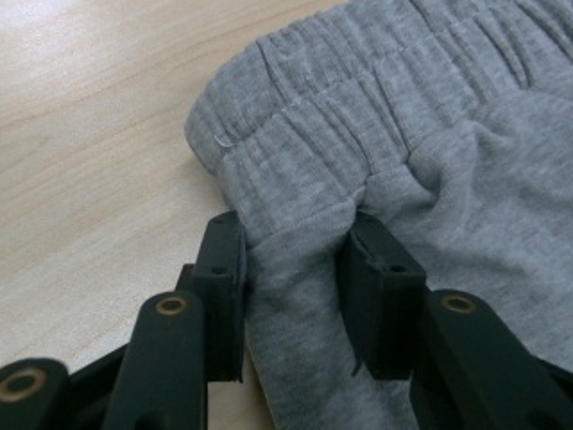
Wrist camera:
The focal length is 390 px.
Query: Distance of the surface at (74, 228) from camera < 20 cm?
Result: Yes
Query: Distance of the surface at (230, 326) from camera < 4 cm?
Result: No
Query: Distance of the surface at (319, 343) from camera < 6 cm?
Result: No
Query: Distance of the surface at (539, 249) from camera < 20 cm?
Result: Yes
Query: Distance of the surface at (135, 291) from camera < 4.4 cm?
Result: No
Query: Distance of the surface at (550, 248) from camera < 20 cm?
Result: Yes
